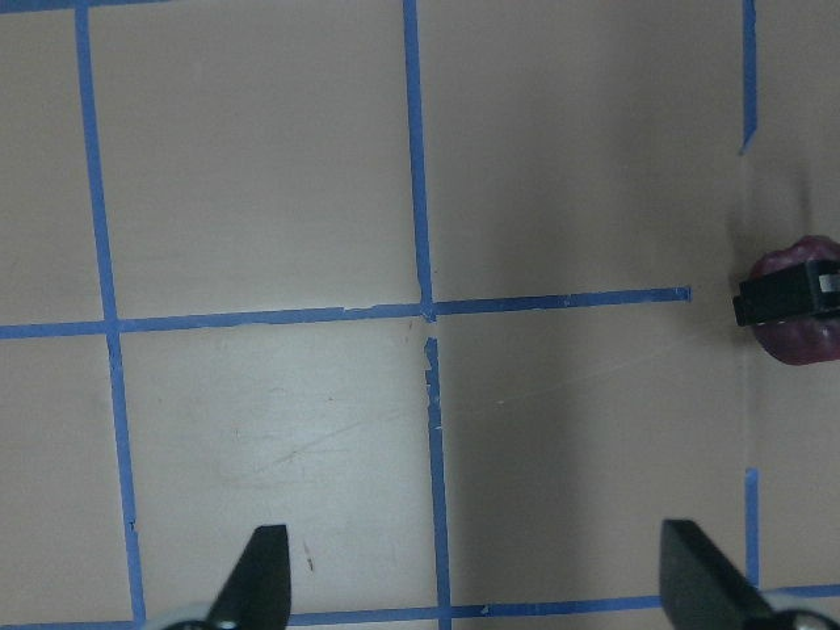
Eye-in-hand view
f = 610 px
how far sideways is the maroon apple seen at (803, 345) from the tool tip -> right: 23.4 cm
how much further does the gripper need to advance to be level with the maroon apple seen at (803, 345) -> 24.2 cm
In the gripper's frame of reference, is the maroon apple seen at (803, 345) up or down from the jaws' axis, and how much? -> up: 1.2 cm
